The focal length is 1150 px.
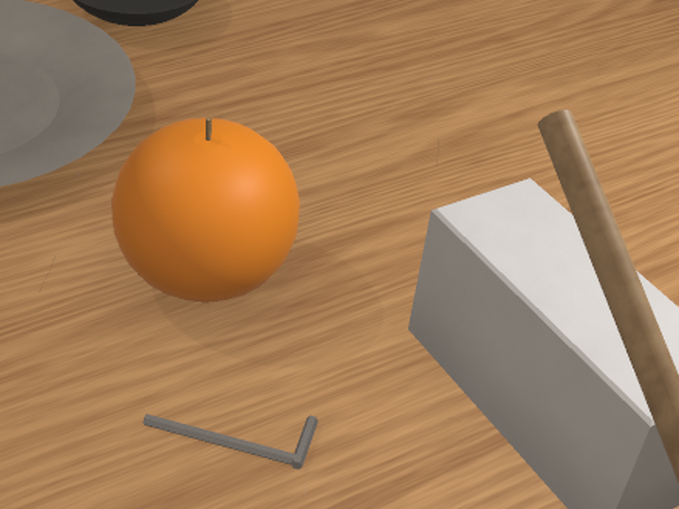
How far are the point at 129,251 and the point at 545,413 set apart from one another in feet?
0.60

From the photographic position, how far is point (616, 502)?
415mm

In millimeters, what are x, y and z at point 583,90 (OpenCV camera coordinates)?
(142, -96, 677)

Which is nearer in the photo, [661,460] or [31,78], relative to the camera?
[661,460]

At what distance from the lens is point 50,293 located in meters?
0.50

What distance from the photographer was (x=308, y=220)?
56.1cm

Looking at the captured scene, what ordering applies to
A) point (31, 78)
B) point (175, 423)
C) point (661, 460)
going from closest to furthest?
point (661, 460) → point (175, 423) → point (31, 78)

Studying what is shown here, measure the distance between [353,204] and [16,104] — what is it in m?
0.19

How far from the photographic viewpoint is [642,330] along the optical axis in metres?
0.21

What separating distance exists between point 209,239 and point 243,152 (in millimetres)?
40

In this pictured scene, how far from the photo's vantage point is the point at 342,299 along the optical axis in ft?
1.71

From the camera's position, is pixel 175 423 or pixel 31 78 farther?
pixel 31 78

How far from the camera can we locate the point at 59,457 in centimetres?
43.6

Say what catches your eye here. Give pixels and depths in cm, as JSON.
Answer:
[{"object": "hex key", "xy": [242, 444], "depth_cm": 44.5}, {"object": "block", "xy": [562, 356], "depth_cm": 41.7}]

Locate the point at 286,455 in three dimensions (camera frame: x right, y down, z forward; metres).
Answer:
(-0.020, 0.078, 0.443)

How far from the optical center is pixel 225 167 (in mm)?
465

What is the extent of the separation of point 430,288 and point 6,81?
28.2cm

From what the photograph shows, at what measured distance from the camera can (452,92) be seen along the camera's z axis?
662 mm
